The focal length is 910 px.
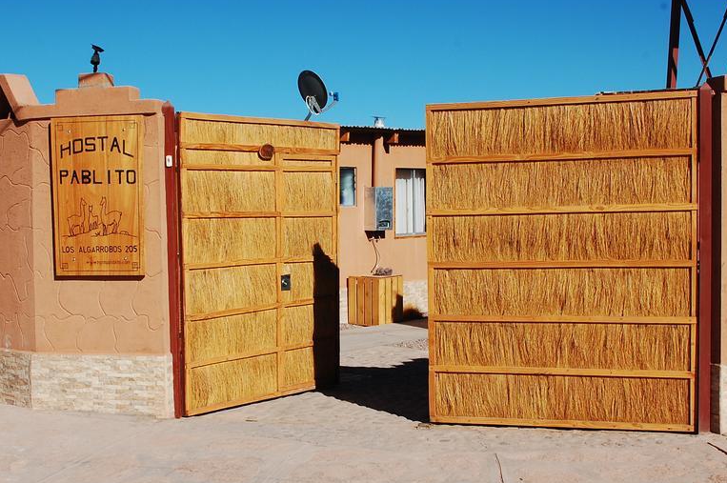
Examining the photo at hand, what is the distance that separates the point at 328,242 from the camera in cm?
1156

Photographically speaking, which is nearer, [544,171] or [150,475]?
[150,475]

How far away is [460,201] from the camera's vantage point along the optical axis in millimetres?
9250

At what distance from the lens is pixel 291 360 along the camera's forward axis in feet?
36.4

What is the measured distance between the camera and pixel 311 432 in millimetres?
9199

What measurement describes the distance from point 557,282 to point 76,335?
5145 millimetres

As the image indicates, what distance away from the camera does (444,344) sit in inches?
366

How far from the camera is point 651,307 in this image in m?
8.92

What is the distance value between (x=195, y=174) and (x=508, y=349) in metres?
3.80

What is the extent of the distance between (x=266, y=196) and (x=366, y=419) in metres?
2.85

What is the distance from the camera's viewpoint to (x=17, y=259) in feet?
32.9

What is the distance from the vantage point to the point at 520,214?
29.9 ft

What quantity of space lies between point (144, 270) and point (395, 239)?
36.7ft

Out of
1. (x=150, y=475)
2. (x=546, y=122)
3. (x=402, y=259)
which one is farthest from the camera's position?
(x=402, y=259)

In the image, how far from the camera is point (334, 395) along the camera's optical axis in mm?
11142

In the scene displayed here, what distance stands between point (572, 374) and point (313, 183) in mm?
4073

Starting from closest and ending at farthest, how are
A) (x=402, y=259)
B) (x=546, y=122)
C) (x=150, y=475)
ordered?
(x=150, y=475)
(x=546, y=122)
(x=402, y=259)

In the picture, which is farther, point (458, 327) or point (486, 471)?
point (458, 327)

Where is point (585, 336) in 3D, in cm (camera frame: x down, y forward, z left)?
(94, 903, -219)

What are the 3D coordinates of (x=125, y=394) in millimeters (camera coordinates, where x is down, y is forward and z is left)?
(1653, 9747, 2568)

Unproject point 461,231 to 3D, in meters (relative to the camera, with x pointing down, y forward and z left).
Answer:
(-0.10, 9.24, -0.99)

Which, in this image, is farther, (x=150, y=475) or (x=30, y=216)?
(x=30, y=216)

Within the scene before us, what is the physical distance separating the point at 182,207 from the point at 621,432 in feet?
16.6
